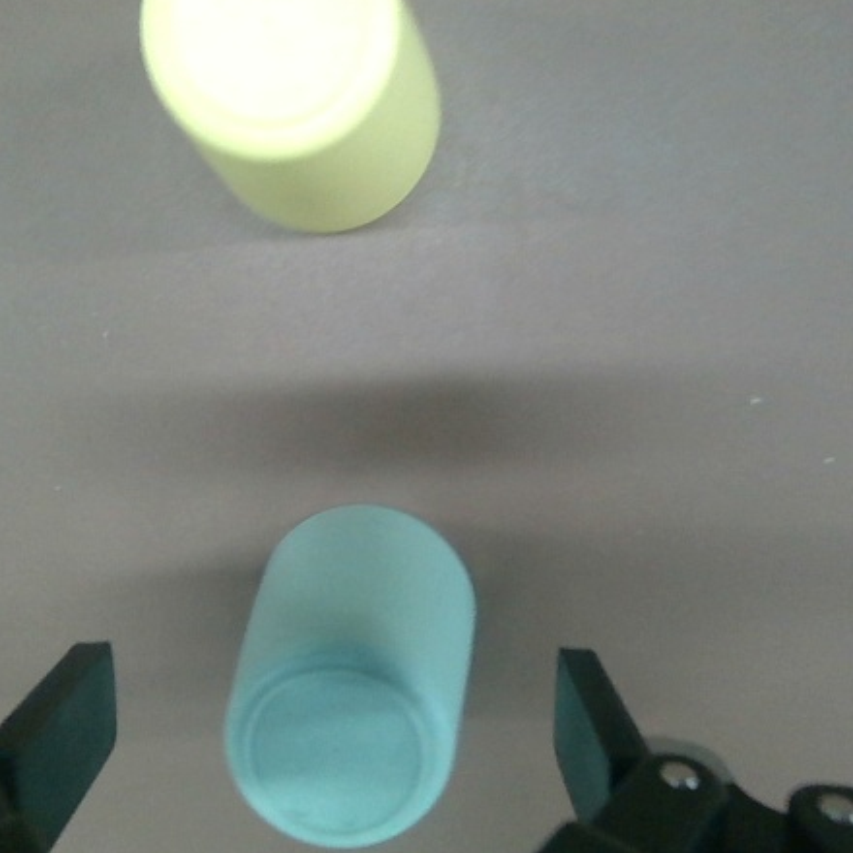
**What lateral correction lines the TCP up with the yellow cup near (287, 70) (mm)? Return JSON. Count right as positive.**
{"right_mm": -11}

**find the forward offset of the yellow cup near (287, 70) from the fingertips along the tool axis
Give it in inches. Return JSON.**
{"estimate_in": 0.4}

